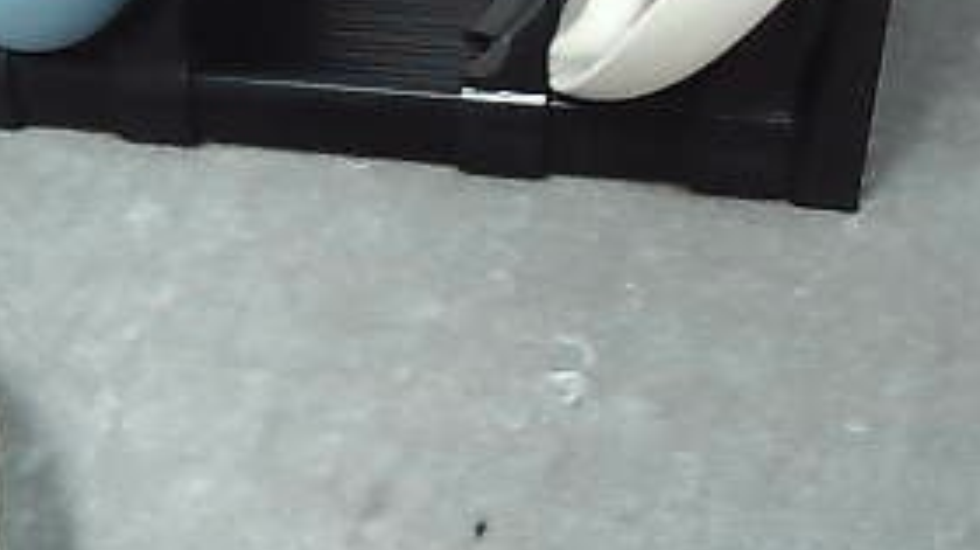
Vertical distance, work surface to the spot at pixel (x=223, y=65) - 18 mm
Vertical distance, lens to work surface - 271 mm
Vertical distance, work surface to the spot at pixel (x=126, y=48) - 25 mm
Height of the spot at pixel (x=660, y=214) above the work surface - 0 mm
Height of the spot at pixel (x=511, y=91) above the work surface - 22 mm
